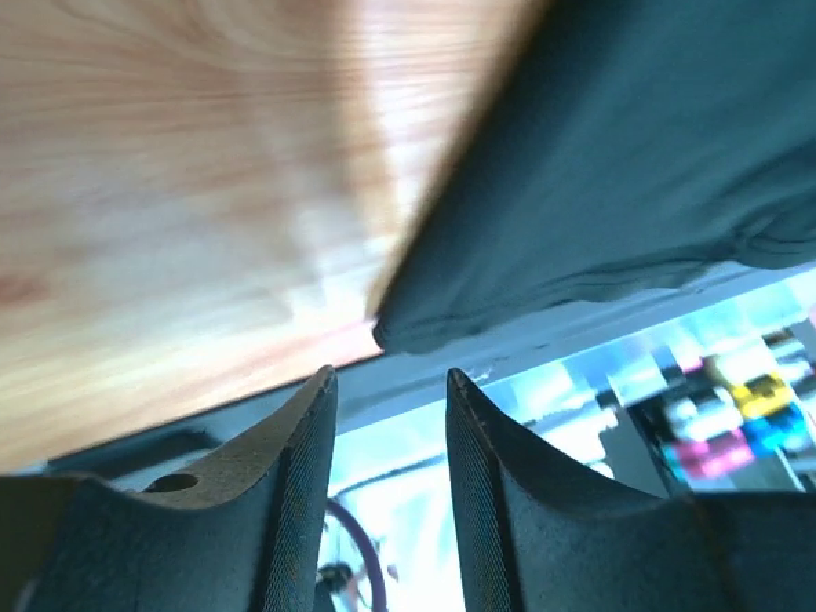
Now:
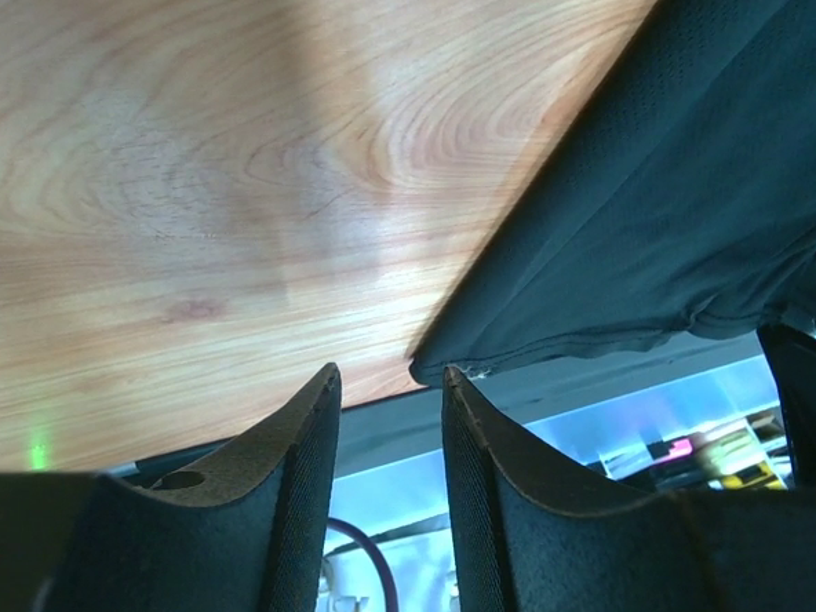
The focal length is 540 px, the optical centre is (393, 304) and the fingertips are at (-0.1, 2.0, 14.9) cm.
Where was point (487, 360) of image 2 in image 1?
[476, 315]
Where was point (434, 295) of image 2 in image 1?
[388, 238]
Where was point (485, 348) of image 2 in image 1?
[471, 300]
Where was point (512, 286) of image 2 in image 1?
[498, 222]
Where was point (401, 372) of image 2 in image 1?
[364, 334]
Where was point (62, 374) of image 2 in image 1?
out of view
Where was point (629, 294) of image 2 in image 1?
[659, 219]
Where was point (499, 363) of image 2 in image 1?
[491, 316]
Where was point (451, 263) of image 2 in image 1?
[401, 192]
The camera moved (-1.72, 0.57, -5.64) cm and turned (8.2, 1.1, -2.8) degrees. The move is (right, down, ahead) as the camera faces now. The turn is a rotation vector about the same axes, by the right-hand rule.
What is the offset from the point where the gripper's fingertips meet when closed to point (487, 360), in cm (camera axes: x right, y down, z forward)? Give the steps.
Match in image 1: (476, 315)
Lens distortion: small
With the camera's turn undone = (476, 315) rotated by (-8.2, -1.1, 2.8) degrees = (464, 397)
Parallax in y = 397 − 360 = 37 px
Pixels from centre = 397 − 304 = 93 px
Depth = (focal length × move down − pixels from centre × move ahead) / parallax = (540 × 0.57 − 93 × (-5.64)) / 37 = (307.8 − (-524.52)) / 37 = 832.32 / 37 = 22.5 cm
Right of the camera = (x − centre x) × depth / focal length = (487 − 393) × 22.5 / 540 = 3.9 cm
Down from the camera = (y − centre y) × depth / focal length = (360 − 304) × 22.5 / 540 = 2.3 cm
From the fingertips = (right, down, depth) − fingertips = (3.9, 2.3, 22.5) − (-0.1, 2.0, 14.9) = (4.0, 0.3, 7.6) cm
Would closing now pinch that exact spot? no
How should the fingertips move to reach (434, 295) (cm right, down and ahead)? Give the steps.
Match in image 1: (388, 238)
Lens distortion: small
With the camera's turn undone = (388, 238) rotated by (-8.2, -1.1, 2.8) degrees = (379, 315)
Parallax in x = 379 − 434 = -55 px
Pixels from centre = 379 − 393 = -14 px
Depth = (focal length × move right − pixels from centre × move ahead) / parallax = (540 × (-1.72) − (-14) × (-5.64)) / (-55) = (-928.8 − 78.96) / (-55) = -1007.76 / (-55) = 18.3 cm
Right of the camera = (x − centre x) × depth / focal length = (434 − 393) × 18.3 / 540 = 1.4 cm
Down from the camera = (y − centre y) × depth / focal length = (295 − 304) × 18.3 / 540 = -0.3 cm
From the fingertips = (right, down, depth) − fingertips = (1.4, -0.3, 18.3) − (-0.1, 2.0, 14.9) = (1.5, -2.3, 3.4) cm
Would closing now pinch that exact spot? no
